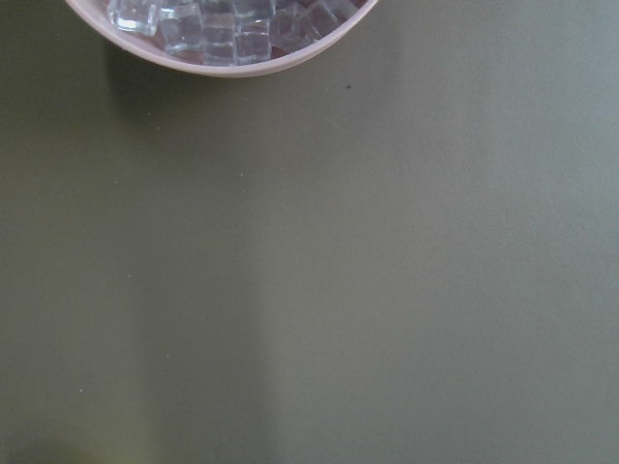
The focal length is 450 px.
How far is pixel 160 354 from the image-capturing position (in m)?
0.330

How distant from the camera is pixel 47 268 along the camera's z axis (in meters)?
0.326

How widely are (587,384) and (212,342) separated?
0.912 ft

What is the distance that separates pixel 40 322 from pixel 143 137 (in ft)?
0.514

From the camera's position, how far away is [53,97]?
315mm

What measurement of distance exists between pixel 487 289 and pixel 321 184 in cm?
14.2

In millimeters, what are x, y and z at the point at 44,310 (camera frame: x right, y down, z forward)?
(-195, 59, 328)

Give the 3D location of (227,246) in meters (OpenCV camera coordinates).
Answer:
(-0.060, 0.011, 0.323)

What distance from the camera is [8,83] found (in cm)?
31.5

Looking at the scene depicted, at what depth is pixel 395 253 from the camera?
32.2cm

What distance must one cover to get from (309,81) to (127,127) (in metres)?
0.132

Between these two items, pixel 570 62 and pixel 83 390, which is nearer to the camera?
pixel 570 62

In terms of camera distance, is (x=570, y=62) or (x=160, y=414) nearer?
(x=570, y=62)

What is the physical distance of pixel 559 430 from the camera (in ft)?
1.088

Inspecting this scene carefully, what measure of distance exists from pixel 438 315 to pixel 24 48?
13.79 inches

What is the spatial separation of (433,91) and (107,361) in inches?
12.05

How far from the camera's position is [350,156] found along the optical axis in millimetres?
317

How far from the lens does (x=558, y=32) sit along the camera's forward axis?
30.8 cm

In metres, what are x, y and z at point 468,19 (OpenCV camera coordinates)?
(0.109, -0.145, 0.308)

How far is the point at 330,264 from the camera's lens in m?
0.323
